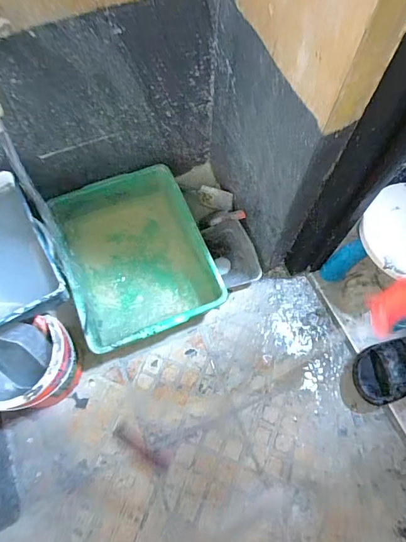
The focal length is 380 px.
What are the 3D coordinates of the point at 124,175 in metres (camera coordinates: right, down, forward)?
(-0.188, -0.230, 0.924)

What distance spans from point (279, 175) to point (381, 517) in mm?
703

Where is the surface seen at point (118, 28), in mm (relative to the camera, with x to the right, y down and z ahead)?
(-141, -404, 642)

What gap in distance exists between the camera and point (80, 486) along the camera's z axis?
78.7cm

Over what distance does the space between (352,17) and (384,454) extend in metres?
0.804

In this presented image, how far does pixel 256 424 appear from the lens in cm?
83.6

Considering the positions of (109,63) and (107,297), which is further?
(107,297)

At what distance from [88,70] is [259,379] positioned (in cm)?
71.4

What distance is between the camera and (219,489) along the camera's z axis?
0.788 meters

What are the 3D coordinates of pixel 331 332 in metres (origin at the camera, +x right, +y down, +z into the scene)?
(0.300, 0.145, 0.899)

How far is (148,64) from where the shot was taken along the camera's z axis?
0.725 metres

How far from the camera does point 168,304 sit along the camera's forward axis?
89.3 centimetres

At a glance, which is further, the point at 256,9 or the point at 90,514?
the point at 90,514

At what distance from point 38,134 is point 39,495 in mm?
722

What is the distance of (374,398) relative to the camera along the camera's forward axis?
0.787m

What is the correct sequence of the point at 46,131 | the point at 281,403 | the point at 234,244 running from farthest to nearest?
the point at 234,244, the point at 281,403, the point at 46,131

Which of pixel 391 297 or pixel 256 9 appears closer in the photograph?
pixel 391 297

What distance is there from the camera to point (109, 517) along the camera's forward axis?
30.11 inches

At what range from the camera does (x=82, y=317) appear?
2.595 feet

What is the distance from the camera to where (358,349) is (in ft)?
2.884

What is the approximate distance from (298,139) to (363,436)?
2.100 ft

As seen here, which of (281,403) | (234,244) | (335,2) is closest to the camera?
(335,2)

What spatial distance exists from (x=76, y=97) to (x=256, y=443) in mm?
785
